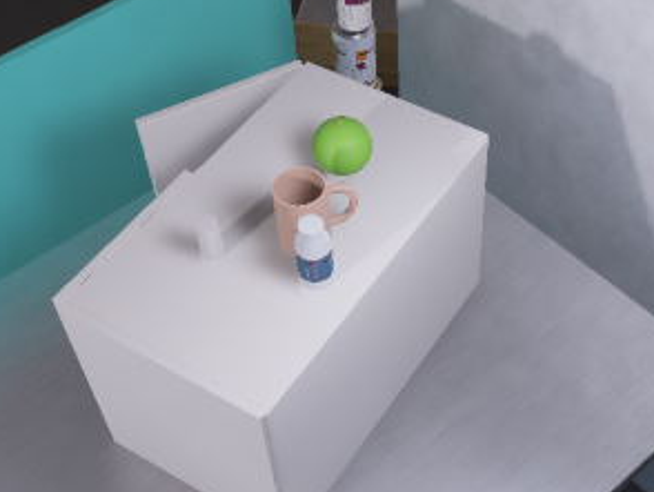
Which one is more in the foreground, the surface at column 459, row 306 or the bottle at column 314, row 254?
The bottle at column 314, row 254.
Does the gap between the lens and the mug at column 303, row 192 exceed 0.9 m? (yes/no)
Yes.
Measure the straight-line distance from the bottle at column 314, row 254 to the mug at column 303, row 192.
Approx. 0.12 m.
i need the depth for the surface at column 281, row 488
Approx. 1.31 m.
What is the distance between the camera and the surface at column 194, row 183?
Approx. 1.42 m.
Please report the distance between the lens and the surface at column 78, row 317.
Approx. 1.29 m.
